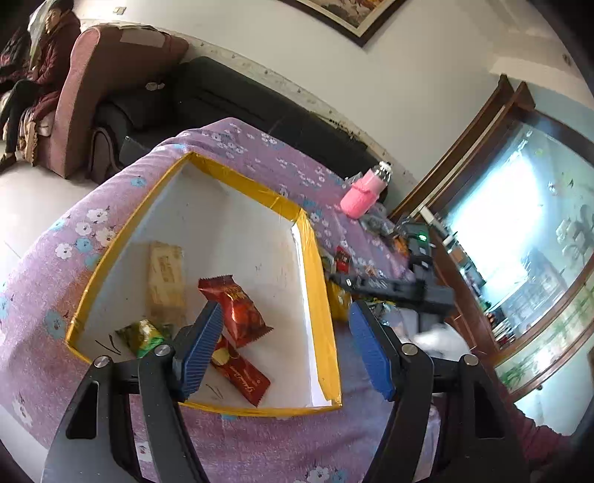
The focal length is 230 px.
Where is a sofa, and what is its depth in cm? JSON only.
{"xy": [223, 97], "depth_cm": 131.9}
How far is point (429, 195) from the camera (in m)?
1.65
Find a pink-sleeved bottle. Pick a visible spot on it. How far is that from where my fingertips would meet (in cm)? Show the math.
Where the fingertips would meet: at (286, 303), depth ~ 13.1 cm
Pink-sleeved bottle: at (364, 190), depth ~ 60.3 cm
Forward = object depth - fingertip depth = 60.3 - 13.1 = 47.2 cm
Right of the fingertips ~ 21.7 cm
Down from the fingertips ~ -18.4 cm
Straight-line distance = sqrt(forward**2 + right**2 + down**2) = sqrt(47.2**2 + 21.7**2 + (-18.4)**2) = 55.1 cm
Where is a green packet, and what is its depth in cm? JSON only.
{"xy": [143, 336], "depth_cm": 13.1}
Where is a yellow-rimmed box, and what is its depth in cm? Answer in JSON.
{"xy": [319, 282], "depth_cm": 29.5}
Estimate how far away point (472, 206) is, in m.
1.45
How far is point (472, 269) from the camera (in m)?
1.24
